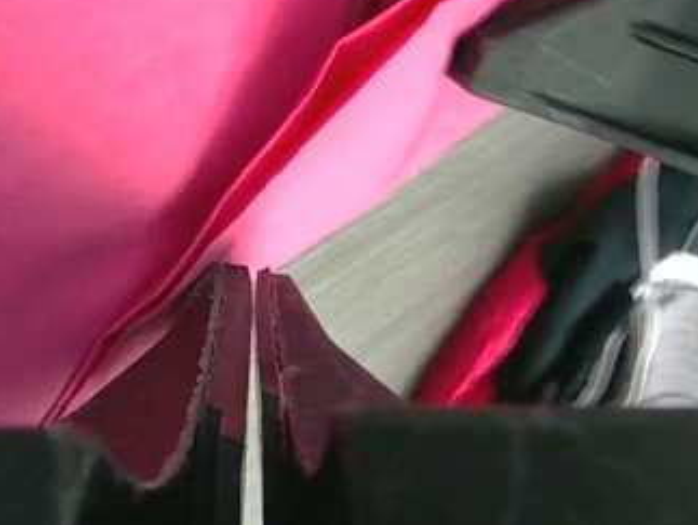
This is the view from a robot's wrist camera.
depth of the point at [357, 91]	0.148 m.
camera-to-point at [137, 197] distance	0.122 m.
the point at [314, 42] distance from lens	0.140 m.
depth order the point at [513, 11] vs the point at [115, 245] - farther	The point at [513, 11].
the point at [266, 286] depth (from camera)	0.146 m.
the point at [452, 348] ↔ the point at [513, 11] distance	0.131 m.
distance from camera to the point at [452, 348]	0.284 m.
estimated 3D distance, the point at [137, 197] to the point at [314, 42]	0.041 m.
